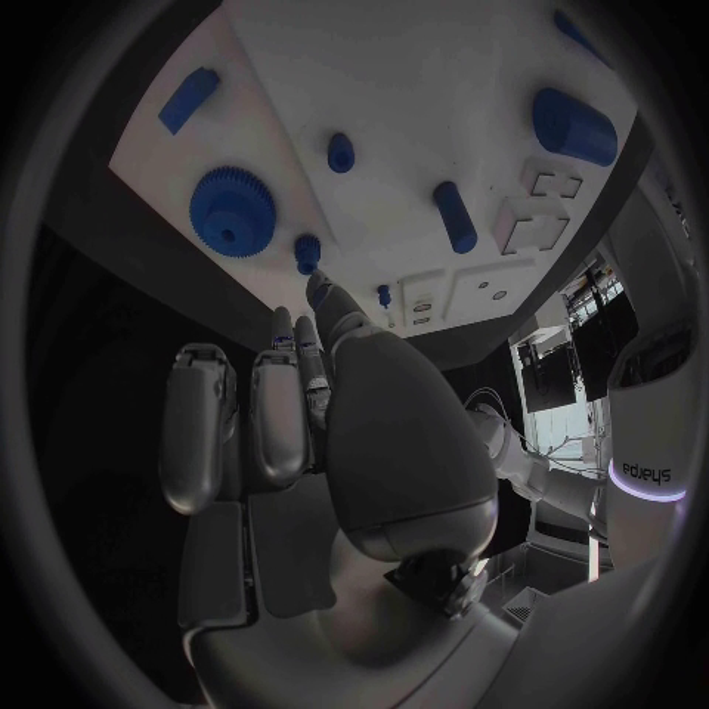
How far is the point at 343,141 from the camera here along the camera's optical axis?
0.07 m

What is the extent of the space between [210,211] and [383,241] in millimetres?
123

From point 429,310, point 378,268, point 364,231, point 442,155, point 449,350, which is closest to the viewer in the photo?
point 442,155

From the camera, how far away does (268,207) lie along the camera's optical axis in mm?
107

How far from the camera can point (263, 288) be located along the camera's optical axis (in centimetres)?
19.5

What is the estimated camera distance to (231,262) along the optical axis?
15.3cm

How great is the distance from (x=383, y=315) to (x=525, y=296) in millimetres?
240

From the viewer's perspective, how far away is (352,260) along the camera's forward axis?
0.18 metres

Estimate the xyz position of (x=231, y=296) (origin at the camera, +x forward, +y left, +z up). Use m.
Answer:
(0.200, 0.135, 0.053)

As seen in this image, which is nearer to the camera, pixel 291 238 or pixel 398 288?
pixel 291 238

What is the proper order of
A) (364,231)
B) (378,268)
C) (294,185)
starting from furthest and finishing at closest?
(378,268) → (364,231) → (294,185)

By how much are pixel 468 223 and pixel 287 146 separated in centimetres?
10.7

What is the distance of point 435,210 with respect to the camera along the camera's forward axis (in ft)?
0.38

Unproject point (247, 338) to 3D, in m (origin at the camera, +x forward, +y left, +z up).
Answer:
(0.303, 0.169, 0.019)

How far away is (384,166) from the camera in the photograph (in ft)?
0.30

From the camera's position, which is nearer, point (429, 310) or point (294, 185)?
point (294, 185)

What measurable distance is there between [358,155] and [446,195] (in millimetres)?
56

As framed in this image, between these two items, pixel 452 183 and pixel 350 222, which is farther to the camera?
pixel 350 222

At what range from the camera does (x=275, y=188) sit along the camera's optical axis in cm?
10.6

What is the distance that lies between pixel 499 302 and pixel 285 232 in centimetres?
30.1

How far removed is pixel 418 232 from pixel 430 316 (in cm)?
15.6

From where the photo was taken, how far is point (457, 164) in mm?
86

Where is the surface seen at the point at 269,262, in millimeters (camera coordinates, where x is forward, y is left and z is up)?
(164, 72, 66)
